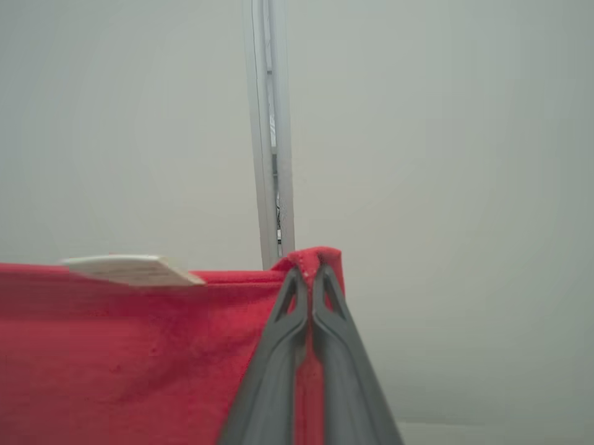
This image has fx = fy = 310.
Distance from point x=49, y=40 to point x=13, y=185? [inches]
Answer: 14.5 inches
For the log: distance between point x=276, y=161 and point x=145, y=191? [inches]
Answer: 12.4 inches
Work out how far point x=145, y=191 is from the camera's viewpoint. [inches]
Answer: 28.0 inches
What is the distance between the camera and point x=49, y=40? [inches]
Answer: 27.5 inches
How far off is point x=48, y=145 from whoever took this picture? [inches]
Answer: 29.5 inches
Is it the case that point x=13, y=185 is closer to the camera than point x=219, y=159?
Answer: no
what depth is point x=276, y=161 at
[inches]
Answer: 25.4 inches
From the camera, how far is point x=460, y=324? [inches]
Answer: 23.3 inches
